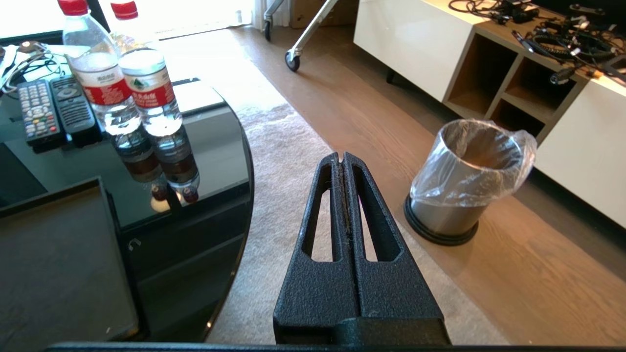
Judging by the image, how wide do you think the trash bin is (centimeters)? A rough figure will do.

Approximately 19 centimeters

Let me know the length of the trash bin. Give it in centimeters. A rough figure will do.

Approximately 36 centimeters

